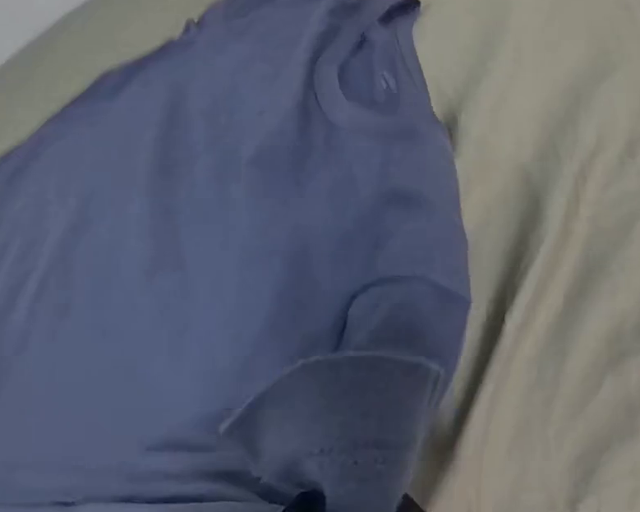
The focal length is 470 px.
From this vantage point, how far off is the spot at pixel <301, 83>?
about 312 mm
What's the length of the vector from the spot at pixel <388, 181> to the spot at pixel <488, 21>?
about 190 mm
Compute the depth of the spot at pixel <593, 62> in camera coordinates.
about 267 mm
Please tell me the depth of the spot at pixel <488, 21> as seen from the camera.
about 326 mm
depth of the spot at pixel <34, 289>
about 329 mm
How far away from the viewer does the spot at pixel <437, 485> sit?
about 169 mm
